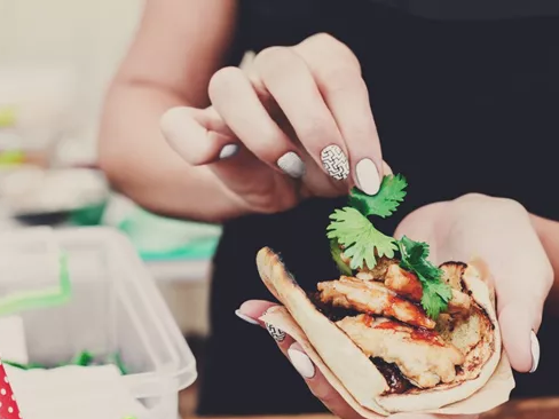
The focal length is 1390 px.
Q: Depth reading at the flatbread (centimetres)? Answer in JSON.
A: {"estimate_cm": 69.2}
Q: Judging by the image, how wide do you think the cilantro sprig @ [382, 245] is (centimetres)? Answer in JSON.
A: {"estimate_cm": 5.7}
Q: the flatbread, width
Use centimetres. Answer in JSON.
A: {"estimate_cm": 12.8}
Q: How far into the scene is the grilled chicken piece @ [404, 348], counting from the camera (centimetres)? Answer in JSON.
A: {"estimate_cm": 69.5}
